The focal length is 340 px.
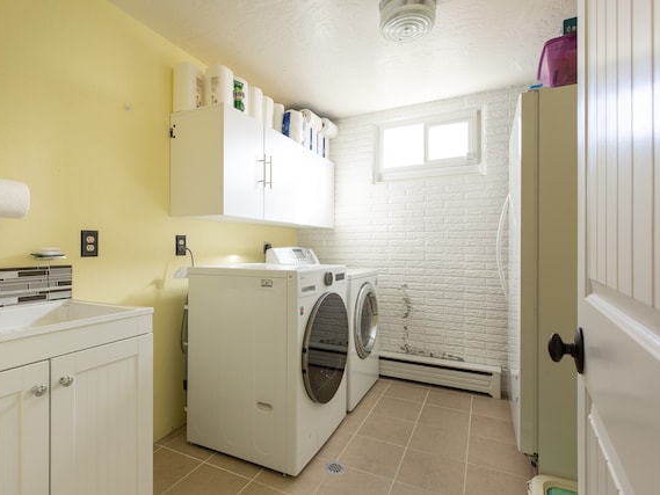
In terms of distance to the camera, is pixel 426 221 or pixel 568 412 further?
pixel 426 221

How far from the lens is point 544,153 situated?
1.59 metres

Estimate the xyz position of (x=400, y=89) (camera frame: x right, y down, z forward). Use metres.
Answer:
(0.58, -1.30, 2.82)

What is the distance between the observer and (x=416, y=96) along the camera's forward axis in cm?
296

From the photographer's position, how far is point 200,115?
202cm

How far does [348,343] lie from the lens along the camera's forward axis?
7.83ft

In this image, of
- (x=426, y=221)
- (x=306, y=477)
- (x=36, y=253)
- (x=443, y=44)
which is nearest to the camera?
(x=36, y=253)

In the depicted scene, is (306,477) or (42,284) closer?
(42,284)

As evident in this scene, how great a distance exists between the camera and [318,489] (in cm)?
168

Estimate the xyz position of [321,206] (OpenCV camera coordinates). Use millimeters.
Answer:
(-79, -382, 3181)

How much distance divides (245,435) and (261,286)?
2.75ft

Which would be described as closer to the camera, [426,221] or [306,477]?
[306,477]

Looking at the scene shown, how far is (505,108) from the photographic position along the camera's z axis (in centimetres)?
282

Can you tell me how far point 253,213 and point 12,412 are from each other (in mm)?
1508

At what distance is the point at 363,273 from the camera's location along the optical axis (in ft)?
8.84

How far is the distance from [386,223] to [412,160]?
64 cm

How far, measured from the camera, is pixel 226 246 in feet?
8.50

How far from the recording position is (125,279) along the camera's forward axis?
1.86 m

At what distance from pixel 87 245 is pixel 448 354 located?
278cm

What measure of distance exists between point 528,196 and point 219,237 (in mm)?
1983

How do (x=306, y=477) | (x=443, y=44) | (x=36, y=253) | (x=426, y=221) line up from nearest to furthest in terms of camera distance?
(x=36, y=253) → (x=306, y=477) → (x=443, y=44) → (x=426, y=221)

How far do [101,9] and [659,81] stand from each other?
2.33 metres

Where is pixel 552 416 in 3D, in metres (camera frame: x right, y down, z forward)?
(1.02, 0.77, 1.58)
